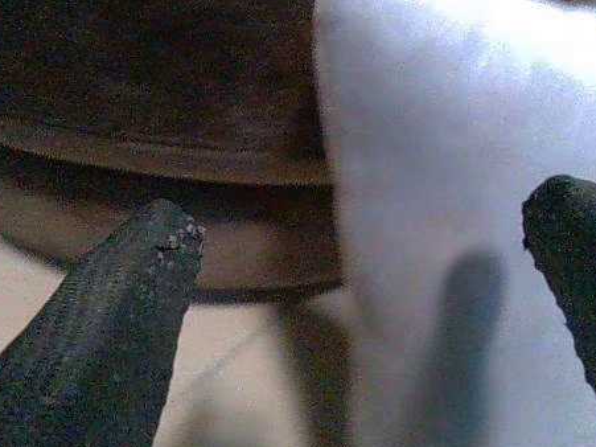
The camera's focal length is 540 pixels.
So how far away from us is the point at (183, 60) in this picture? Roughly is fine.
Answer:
18 cm
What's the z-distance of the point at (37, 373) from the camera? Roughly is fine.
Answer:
6 cm
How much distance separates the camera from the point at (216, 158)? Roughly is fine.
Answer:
23 cm
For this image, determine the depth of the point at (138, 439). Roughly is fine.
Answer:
8 cm
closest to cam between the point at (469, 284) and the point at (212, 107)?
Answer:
the point at (469, 284)
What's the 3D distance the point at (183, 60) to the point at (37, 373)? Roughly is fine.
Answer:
14 cm
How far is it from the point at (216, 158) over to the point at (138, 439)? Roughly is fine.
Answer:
16 cm
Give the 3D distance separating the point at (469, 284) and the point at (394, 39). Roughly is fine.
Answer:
7 cm
